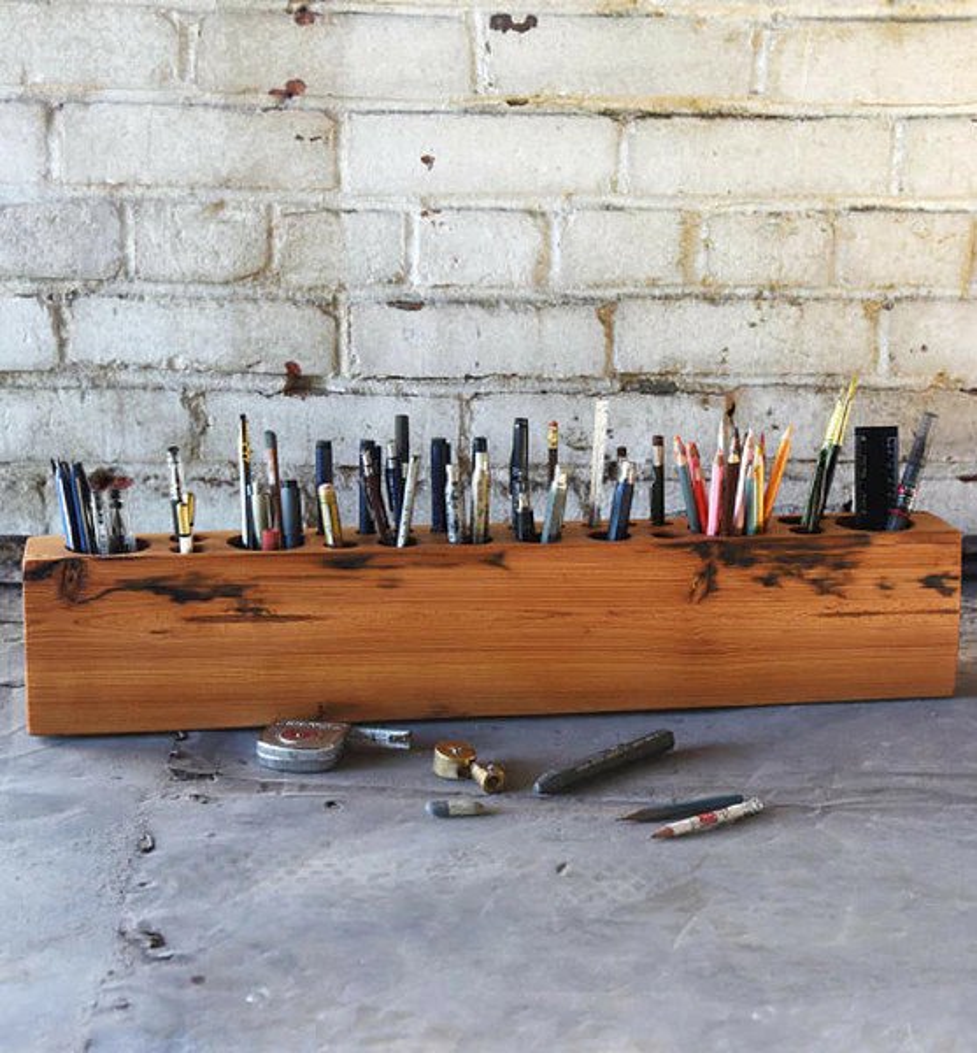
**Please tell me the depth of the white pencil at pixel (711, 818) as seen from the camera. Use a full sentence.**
The camera sees the white pencil at pixel (711, 818) at a depth of 1.27 m.

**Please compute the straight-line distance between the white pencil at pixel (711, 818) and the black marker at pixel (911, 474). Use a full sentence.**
distance from the white pencil at pixel (711, 818) to the black marker at pixel (911, 474) is roughly 0.32 m

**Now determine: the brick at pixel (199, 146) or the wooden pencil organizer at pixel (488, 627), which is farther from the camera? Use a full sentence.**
Comparing the wooden pencil organizer at pixel (488, 627) and the brick at pixel (199, 146), the more distant object is the brick.

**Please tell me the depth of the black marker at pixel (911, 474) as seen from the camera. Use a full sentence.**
The black marker at pixel (911, 474) lies at roughly 1.46 m from the camera.

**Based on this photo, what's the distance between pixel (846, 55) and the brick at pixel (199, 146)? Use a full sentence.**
The vector from pixel (846, 55) to the brick at pixel (199, 146) has a length of 0.49 m.

